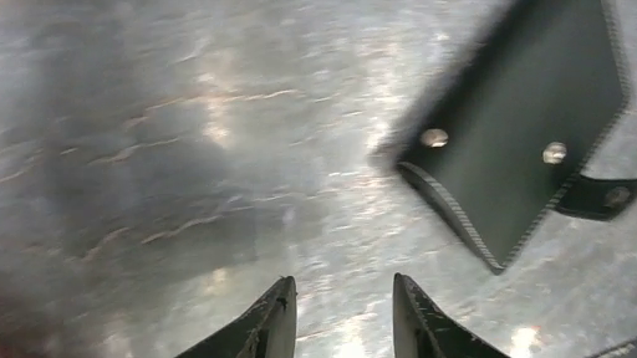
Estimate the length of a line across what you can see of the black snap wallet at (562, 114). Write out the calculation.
True size ≈ 10.6 cm
Edges: (463, 240), (620, 42)
Apparent size = sqrt((620 - 463)^2 + (240 - 42)^2) = 253 px
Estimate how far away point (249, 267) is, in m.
0.161
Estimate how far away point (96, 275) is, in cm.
13.6
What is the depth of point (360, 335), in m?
0.200
